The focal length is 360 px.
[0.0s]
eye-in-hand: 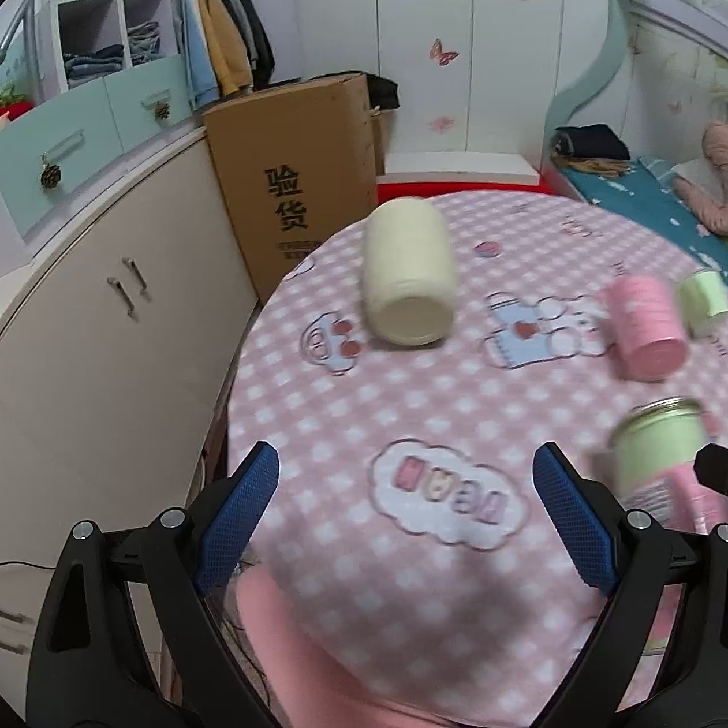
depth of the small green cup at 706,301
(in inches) Roughly 9.1 inches
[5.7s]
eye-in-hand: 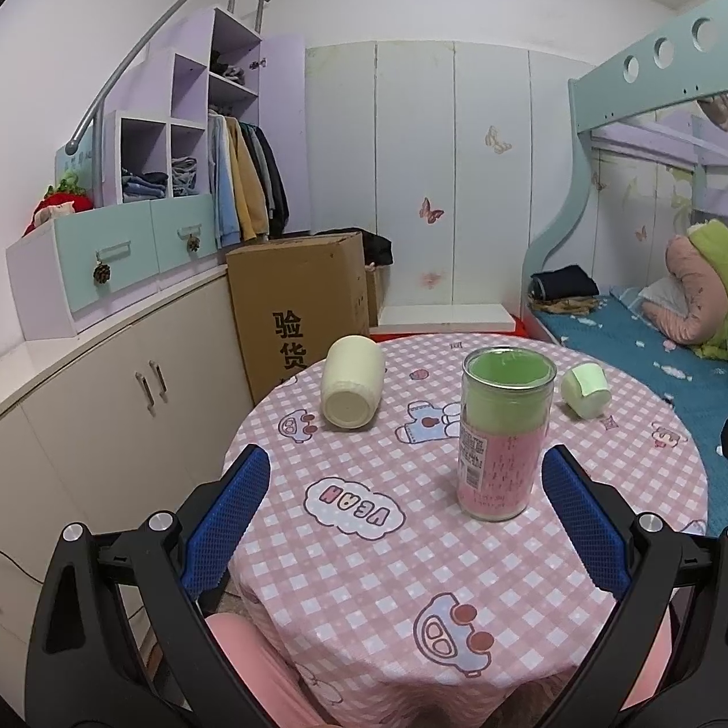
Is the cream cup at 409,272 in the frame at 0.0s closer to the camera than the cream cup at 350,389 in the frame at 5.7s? Yep
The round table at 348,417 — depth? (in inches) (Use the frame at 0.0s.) Roughly 9.2 inches
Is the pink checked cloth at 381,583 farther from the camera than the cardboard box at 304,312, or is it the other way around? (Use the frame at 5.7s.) The cardboard box
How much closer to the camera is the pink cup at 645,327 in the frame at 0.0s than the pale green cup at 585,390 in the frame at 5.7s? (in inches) 6.0 inches
